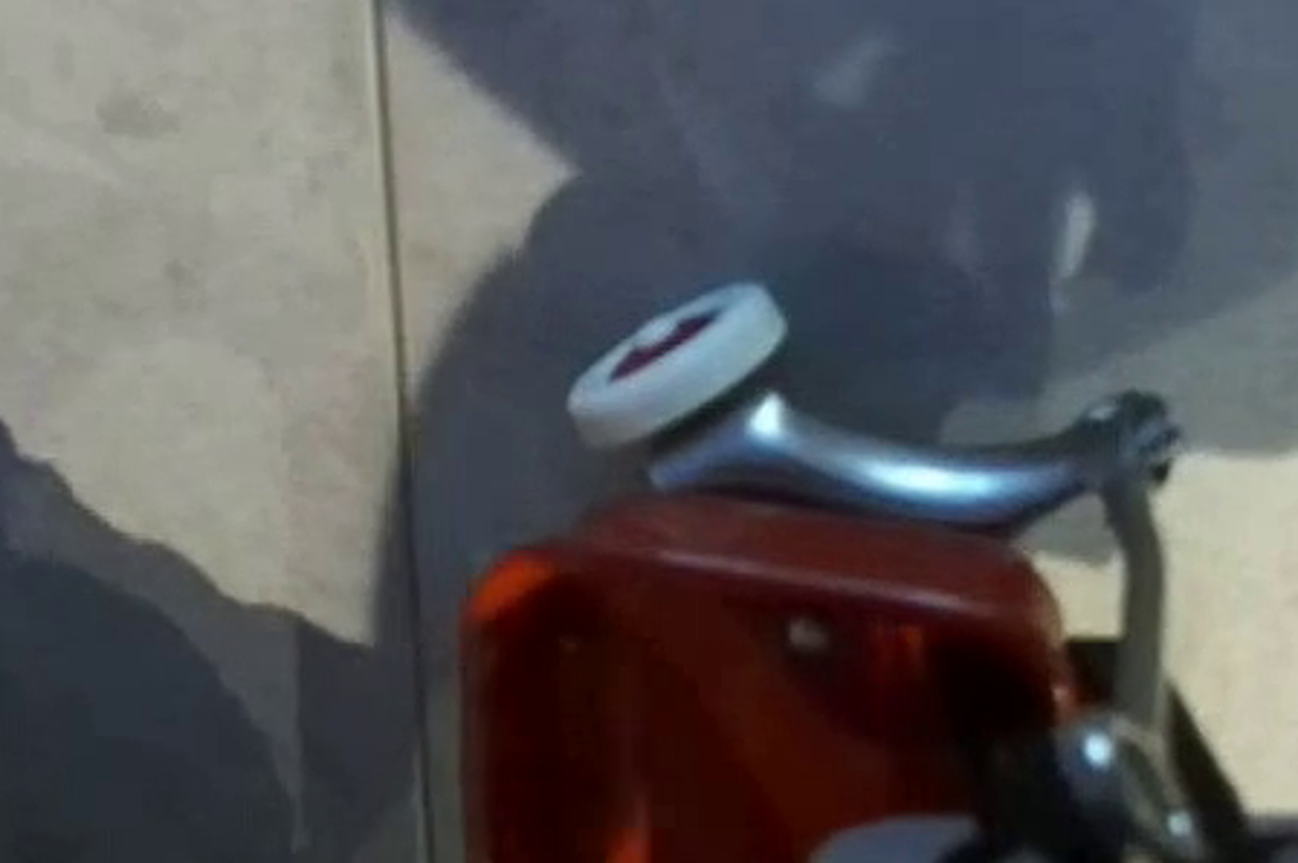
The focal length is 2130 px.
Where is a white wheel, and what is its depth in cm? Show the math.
Pixel: (711, 343)
Edges: (577, 429), (775, 303)
Size in the image = √((775 - 577)² + (429 - 303)²) = 235 px
Physical size ≈ 1.9 cm
Distance from the camera = focal length × physical size / size in the image = 2130 × 1.9 / 235 = 17.2 cm
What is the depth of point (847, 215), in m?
0.187
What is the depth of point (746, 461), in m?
0.170
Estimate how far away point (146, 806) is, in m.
0.258
